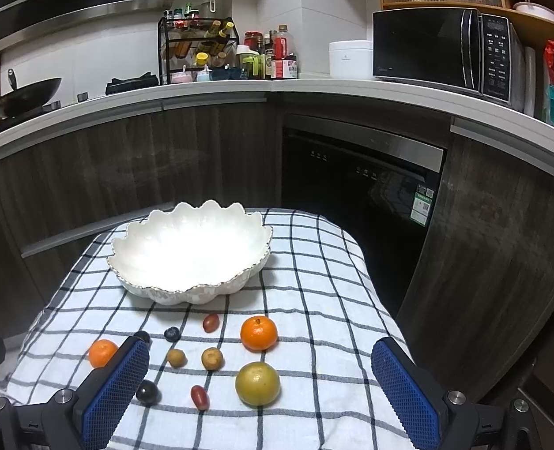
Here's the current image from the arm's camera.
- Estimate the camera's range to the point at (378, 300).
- 0.397 m
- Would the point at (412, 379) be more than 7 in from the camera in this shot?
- no
